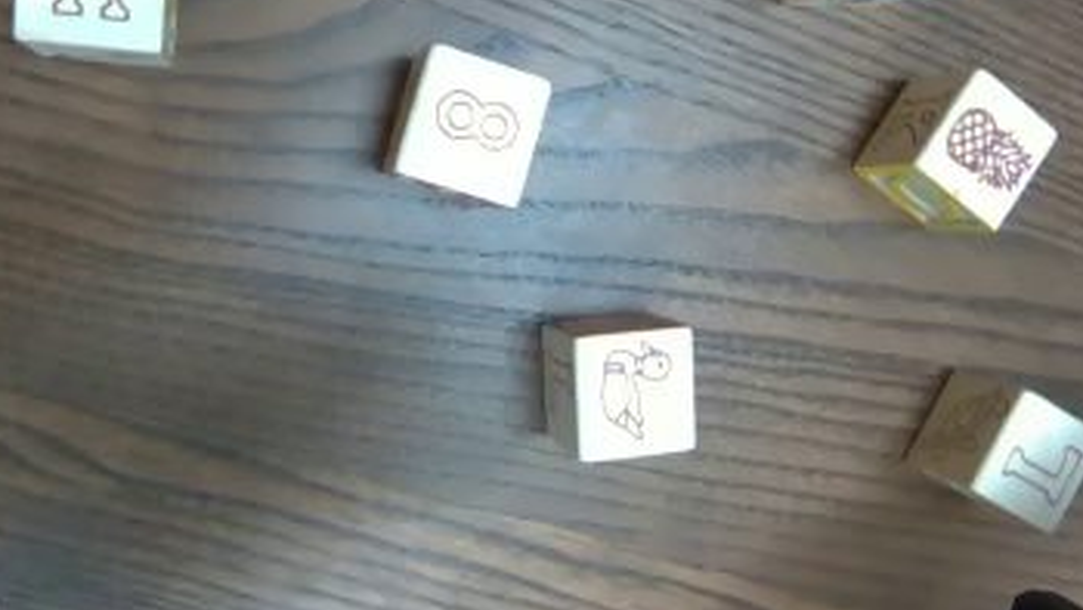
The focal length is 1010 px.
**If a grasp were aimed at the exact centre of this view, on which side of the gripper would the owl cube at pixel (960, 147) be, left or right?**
Right.

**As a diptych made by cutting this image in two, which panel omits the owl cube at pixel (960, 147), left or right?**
Left.

